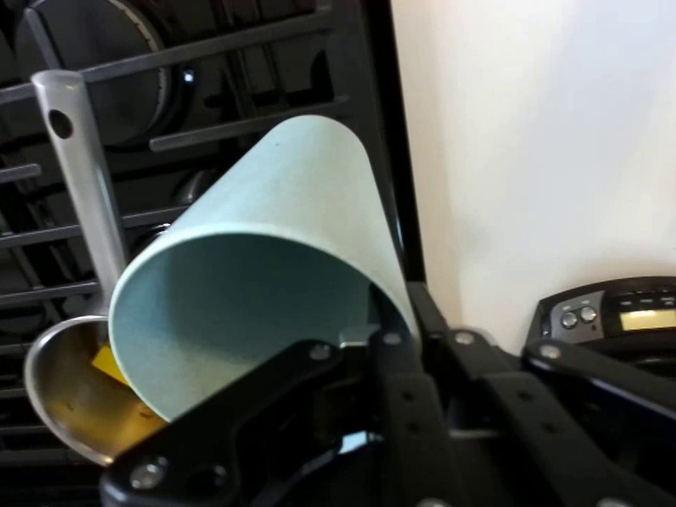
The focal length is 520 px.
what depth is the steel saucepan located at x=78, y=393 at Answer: Approximately 39.5 centimetres.
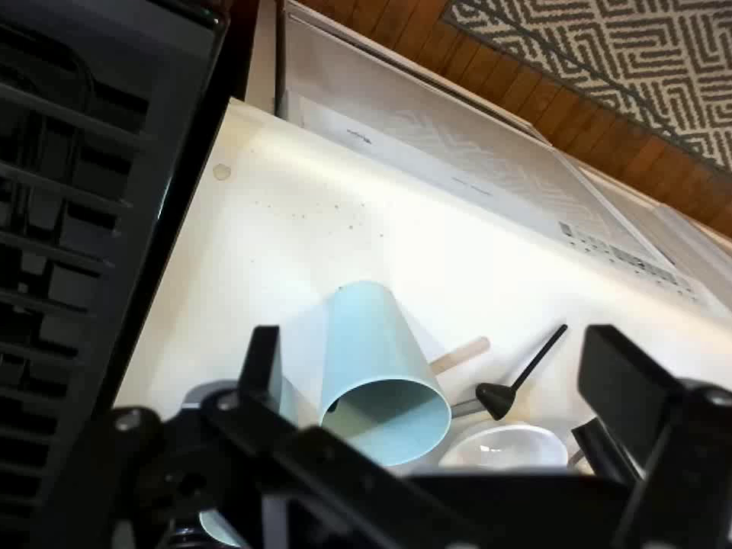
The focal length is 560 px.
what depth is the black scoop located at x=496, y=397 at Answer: Approximately 53.8 centimetres.
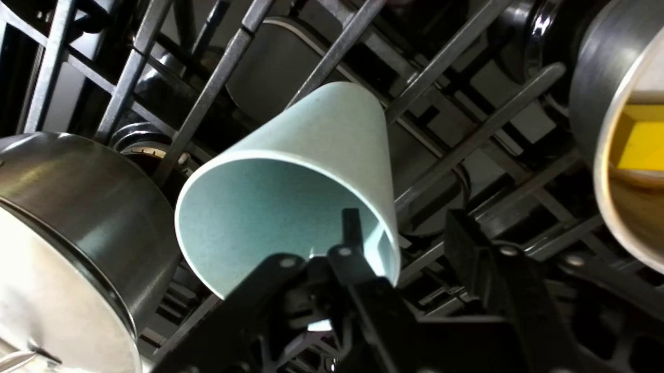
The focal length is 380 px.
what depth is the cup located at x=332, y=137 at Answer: Approximately 15.3 centimetres.
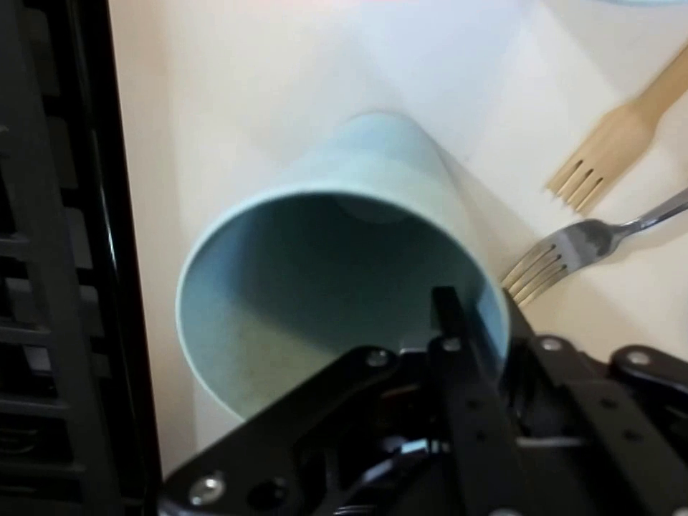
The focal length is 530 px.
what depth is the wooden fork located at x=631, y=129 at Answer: Approximately 23.3 centimetres.
